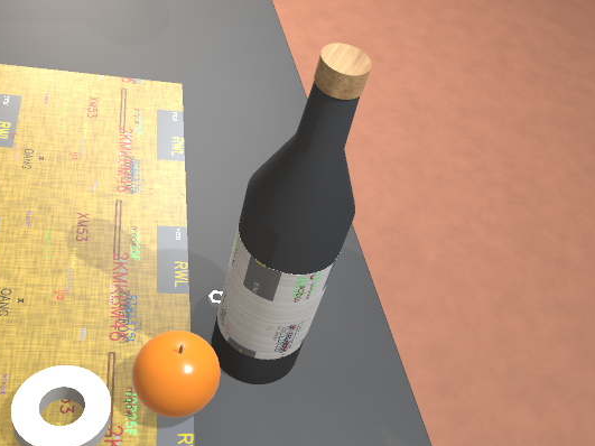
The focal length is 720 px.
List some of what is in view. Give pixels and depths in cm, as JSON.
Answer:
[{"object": "bottle", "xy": [291, 230], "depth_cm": 46.8}]

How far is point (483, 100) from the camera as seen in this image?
216.2cm

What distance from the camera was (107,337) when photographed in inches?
23.70

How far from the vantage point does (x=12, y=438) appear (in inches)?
20.86

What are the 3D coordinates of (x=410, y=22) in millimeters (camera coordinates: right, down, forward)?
(370, -651, 2369)

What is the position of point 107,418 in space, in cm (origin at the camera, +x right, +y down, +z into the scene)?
(-14.0, 14.4, 53.5)

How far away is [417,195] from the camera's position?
5.927ft

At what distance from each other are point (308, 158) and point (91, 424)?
25.6 cm

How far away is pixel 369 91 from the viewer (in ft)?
6.760

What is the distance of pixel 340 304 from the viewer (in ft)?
2.234

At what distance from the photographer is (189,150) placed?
77.7 centimetres

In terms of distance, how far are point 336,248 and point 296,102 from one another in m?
0.413

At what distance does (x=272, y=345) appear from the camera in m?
0.561

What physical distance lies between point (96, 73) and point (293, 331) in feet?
1.417
